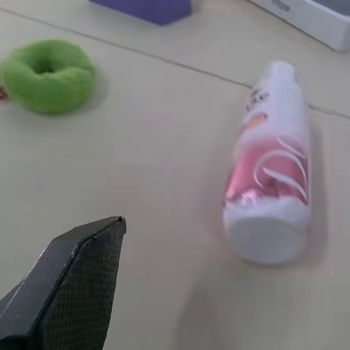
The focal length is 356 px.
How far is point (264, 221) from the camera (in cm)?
13.6
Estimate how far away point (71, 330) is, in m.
0.065
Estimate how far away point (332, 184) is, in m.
0.200
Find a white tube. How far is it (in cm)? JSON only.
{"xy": [269, 184], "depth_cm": 14.2}
